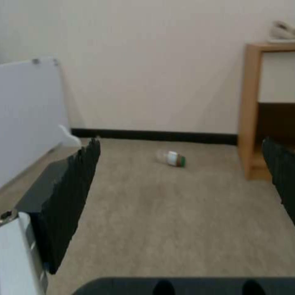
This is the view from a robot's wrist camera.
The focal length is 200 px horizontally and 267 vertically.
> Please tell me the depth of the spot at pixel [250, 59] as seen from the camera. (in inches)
around 34 inches
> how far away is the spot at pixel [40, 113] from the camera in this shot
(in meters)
around 1.19 meters
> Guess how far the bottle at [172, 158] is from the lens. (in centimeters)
around 101 centimeters
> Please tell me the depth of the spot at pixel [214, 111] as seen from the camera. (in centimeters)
around 113 centimeters
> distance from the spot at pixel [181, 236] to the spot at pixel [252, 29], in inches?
around 33 inches
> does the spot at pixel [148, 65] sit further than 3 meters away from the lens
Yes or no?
no
